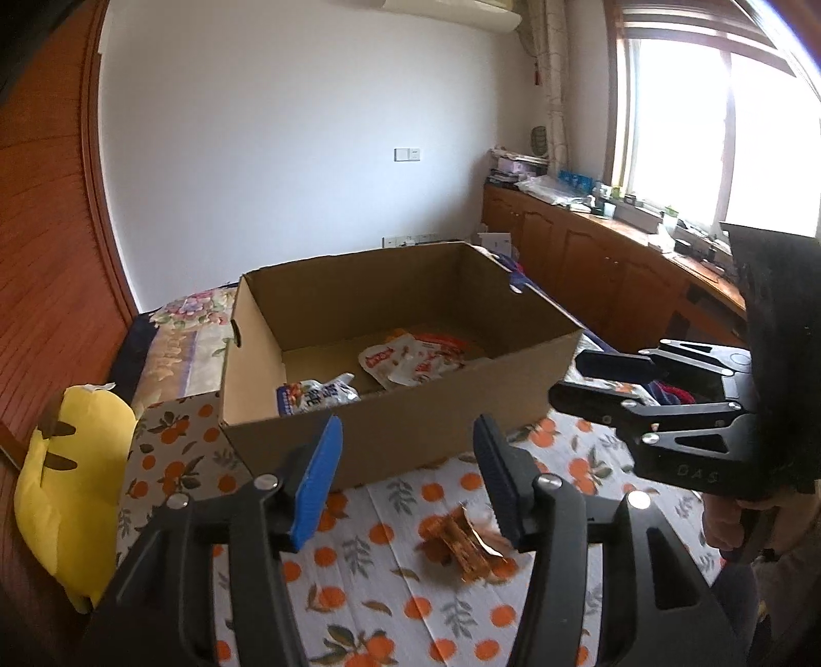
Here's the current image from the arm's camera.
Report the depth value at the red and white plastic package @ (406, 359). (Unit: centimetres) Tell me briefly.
Somewhere near 36.7 cm.

